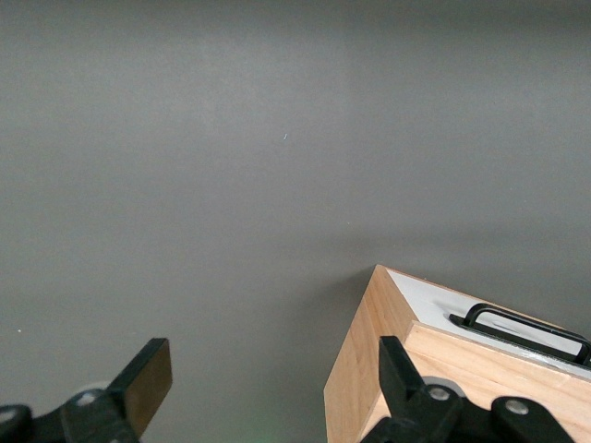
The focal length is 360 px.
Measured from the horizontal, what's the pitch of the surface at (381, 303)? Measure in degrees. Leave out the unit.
90

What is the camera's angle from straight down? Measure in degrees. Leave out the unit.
12

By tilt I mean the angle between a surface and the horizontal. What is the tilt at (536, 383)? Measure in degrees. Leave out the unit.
0

